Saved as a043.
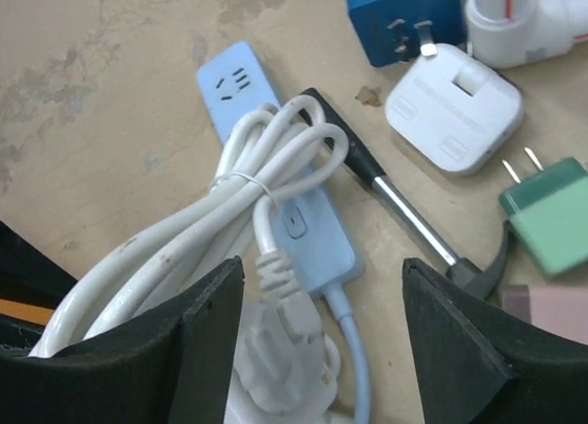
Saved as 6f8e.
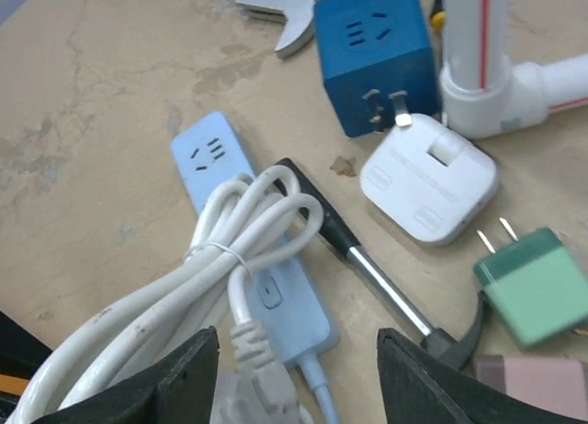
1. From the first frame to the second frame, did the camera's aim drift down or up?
up
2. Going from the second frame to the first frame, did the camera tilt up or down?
down
